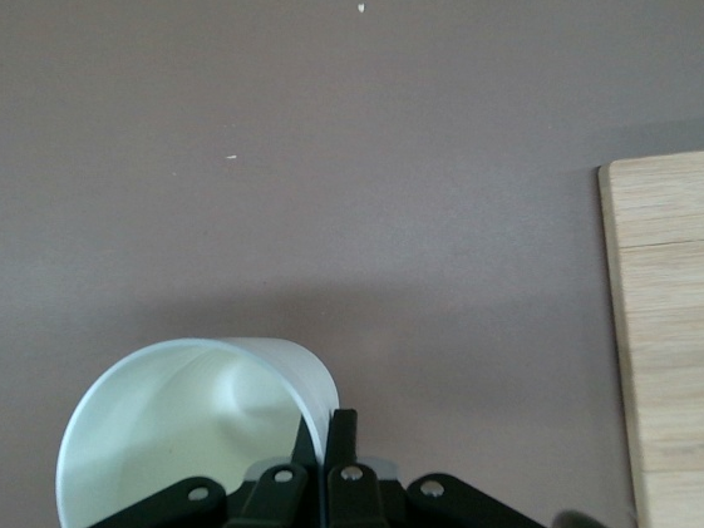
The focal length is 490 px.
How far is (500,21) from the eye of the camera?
0.30 metres

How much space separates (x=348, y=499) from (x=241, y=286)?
217 mm

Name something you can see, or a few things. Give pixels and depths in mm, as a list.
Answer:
- cup (193, 437): 196 mm

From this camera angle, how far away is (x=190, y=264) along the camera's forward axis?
0.31m

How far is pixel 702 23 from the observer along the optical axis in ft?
0.95

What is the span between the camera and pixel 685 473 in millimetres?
273

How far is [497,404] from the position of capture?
0.968 ft

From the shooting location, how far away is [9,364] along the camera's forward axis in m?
0.32

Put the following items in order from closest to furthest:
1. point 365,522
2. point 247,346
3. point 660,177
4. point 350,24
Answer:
1. point 365,522
2. point 247,346
3. point 660,177
4. point 350,24

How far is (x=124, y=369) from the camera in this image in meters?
0.15

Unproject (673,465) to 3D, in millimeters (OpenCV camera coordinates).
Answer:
(184, 116, 273)

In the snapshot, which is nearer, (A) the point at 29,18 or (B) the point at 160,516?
(B) the point at 160,516

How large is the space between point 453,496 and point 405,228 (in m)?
0.21

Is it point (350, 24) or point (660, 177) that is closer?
point (660, 177)

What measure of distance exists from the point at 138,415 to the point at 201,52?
0.781ft

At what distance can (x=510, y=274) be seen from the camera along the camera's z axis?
29.5 cm

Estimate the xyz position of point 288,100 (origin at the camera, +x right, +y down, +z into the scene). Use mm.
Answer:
(-41, -104, 308)

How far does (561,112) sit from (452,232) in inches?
3.95
